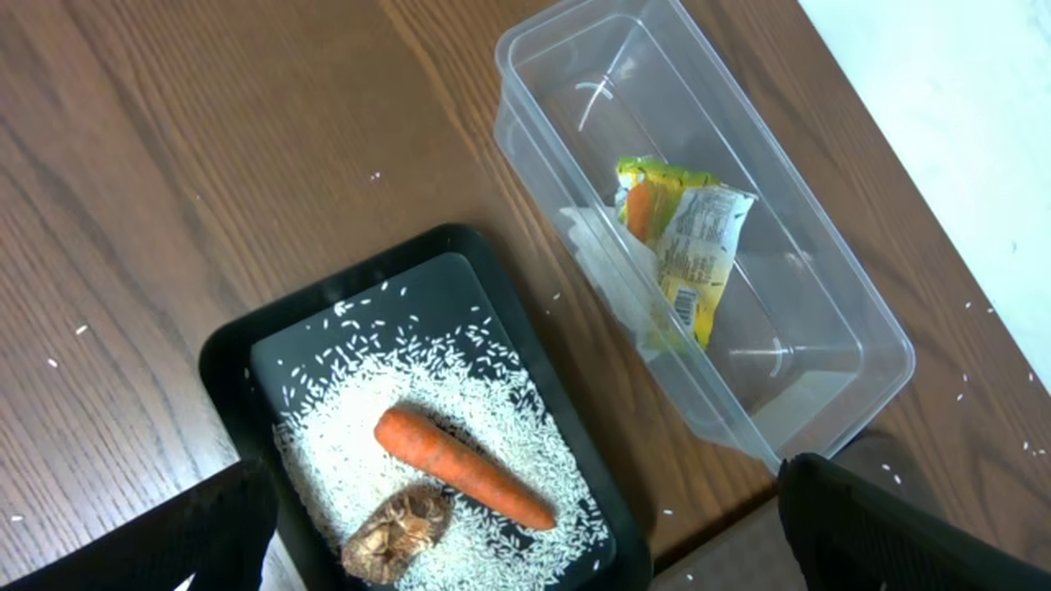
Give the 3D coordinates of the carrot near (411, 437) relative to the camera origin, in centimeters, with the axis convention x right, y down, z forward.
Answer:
(-7.3, 8.8, 33.2)
